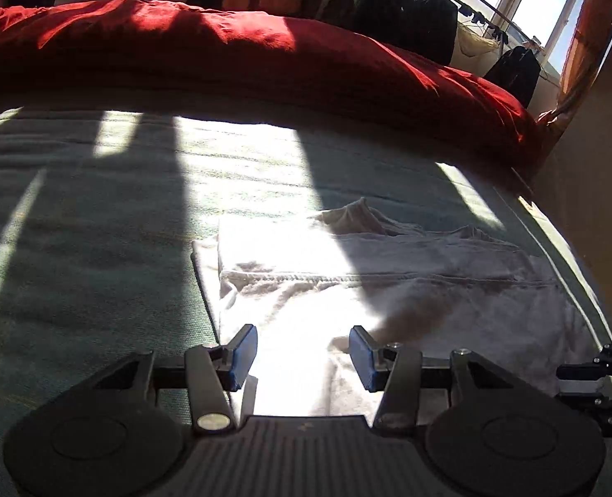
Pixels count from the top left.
- distance from camera to the shirt at (x=390, y=293)?
- 24.9 cm
- Camera-to-point (x=349, y=135) range?
- 48.7 cm
- distance from camera to point (x=515, y=387)?
- 6.3 cm
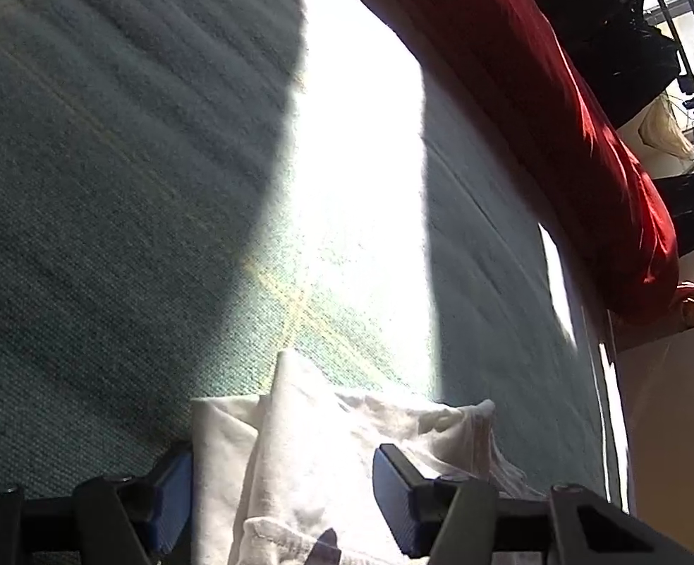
- distance from camera to the T-shirt at (x=295, y=439)?
- 16.0 cm
- Camera-to-point (x=450, y=210) range?
- 40.5 cm
- distance from camera to point (x=383, y=225)?
- 29.7 cm
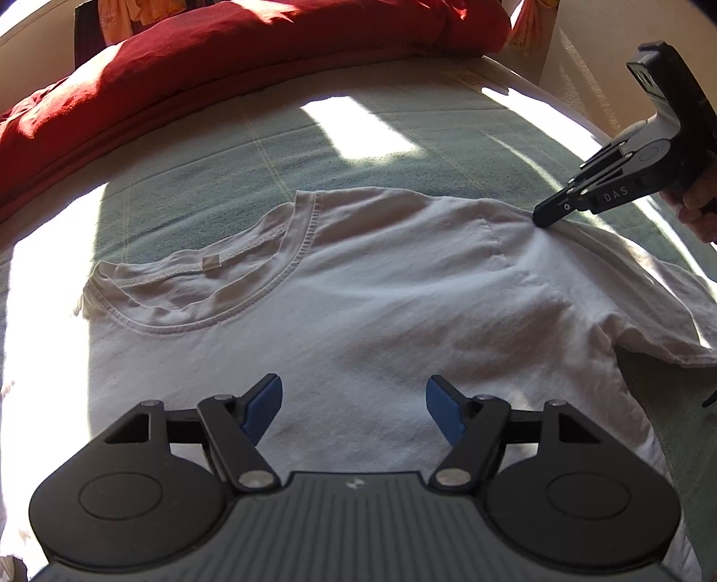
- distance from camera to the heaped red duvet at (x=251, y=57)?
- 39.0 cm
- Camera-to-white T-shirt at (x=359, y=323) range?
- 19.8 cm
- distance from camera to point (x=553, y=254)?
- 22.8 cm
